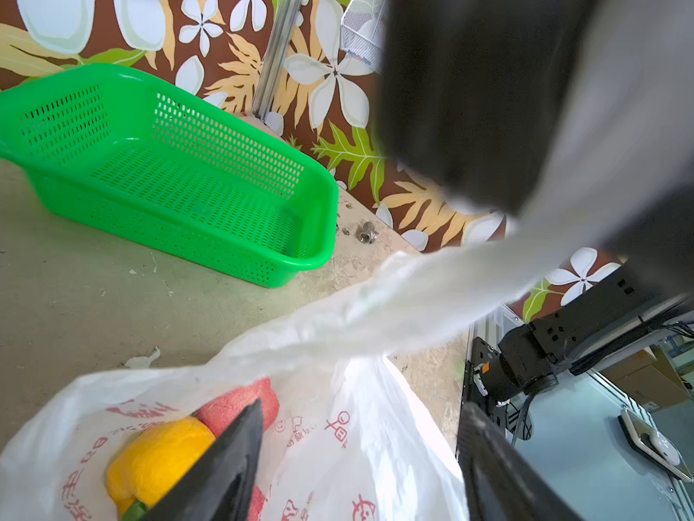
Find the distance between the tiny metal fitting located at x=366, y=232 and the camera. (Unit: cm) No need to be exact. The distance between the lens and the tiny metal fitting located at x=366, y=232 is 63 centimeters.
Say whether pixel x=359, y=54 is located less than 40 centimeters from the camera that shot this. Answer yes or no. No
Quick one: depth of pixel x=509, y=421? (Unit: cm) No need to be exact. The z-distance from the camera to pixel x=509, y=421 is 47 centimeters.
If I drew a straight line from pixel x=509, y=421 to the tiny metal fitting located at x=366, y=232, how long would it be? (Unit: cm) No need to be exact. In the real scene, pixel x=509, y=421 and the tiny metal fitting located at x=366, y=232 are separated by 41 centimeters, point to point.
Along the viewing direction, how far away is pixel x=151, y=72? (Unit: cm) No need to be exact. From the viewpoint of this photo, pixel x=151, y=72 is 53 centimeters away.
Between pixel x=619, y=449 and pixel x=126, y=200, which is at greater depth? Of pixel x=619, y=449 and pixel x=126, y=200, the more remote from the camera is pixel x=619, y=449.
